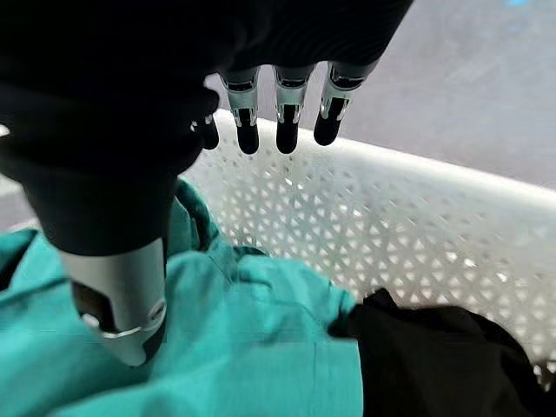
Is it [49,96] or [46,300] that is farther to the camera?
[46,300]

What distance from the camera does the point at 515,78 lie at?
0.283 metres

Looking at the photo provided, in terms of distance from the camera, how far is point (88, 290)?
0.062 meters

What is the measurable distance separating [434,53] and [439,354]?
34.4cm

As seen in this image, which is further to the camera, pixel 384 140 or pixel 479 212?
pixel 384 140

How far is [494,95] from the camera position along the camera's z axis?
0.298 meters

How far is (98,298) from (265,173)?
0.188 m

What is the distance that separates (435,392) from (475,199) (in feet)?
0.397

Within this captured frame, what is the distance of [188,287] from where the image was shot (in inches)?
5.12

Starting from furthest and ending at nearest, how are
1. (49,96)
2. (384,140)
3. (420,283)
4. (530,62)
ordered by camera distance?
1. (384,140)
2. (530,62)
3. (420,283)
4. (49,96)

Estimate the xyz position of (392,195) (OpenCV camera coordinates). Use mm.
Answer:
(90, -20, 192)

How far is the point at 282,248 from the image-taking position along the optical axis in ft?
0.814

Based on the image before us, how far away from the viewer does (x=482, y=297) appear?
0.181 meters

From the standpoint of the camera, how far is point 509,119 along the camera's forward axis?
0.976ft

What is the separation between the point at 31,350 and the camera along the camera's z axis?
0.333ft

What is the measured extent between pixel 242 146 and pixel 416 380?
0.156 meters

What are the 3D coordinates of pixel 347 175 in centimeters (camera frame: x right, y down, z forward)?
(6.2, -3.5, 20.2)
